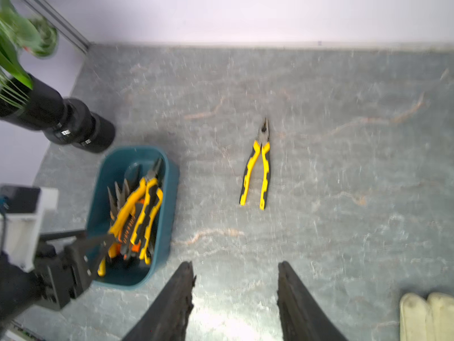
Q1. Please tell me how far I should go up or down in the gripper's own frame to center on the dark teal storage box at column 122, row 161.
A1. 9.4cm down

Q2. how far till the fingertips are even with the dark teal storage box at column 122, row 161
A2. ~31.9cm

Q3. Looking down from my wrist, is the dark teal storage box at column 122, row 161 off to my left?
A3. yes

